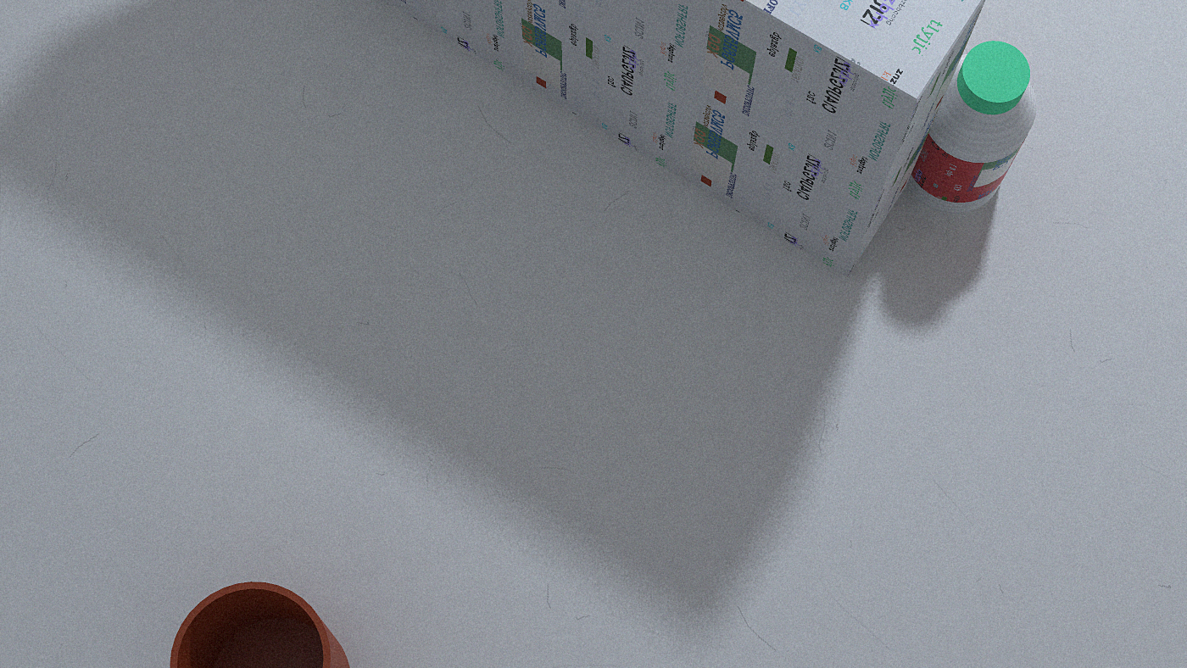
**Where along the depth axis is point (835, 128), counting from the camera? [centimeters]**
about 80.4 cm

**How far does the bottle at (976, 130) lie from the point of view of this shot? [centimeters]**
about 86.7 cm

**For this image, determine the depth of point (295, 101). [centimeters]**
about 96.2 cm

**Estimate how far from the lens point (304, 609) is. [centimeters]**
about 80.6 cm

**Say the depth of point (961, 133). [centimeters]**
about 87.1 cm

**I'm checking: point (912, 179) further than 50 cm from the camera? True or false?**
true

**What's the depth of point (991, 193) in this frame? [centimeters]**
about 93.8 cm

